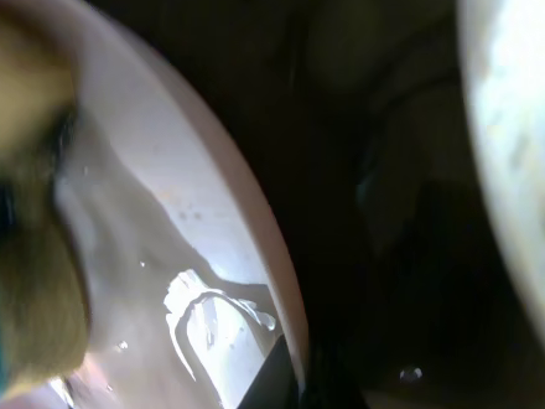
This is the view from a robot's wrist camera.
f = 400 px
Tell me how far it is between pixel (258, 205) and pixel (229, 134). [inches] 0.7 in
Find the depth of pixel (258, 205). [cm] 9.2 cm
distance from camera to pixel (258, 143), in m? 0.092 m
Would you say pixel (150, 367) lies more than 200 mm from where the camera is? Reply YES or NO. NO
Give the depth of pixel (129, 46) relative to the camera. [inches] 3.8 in
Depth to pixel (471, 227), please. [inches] 2.8 in
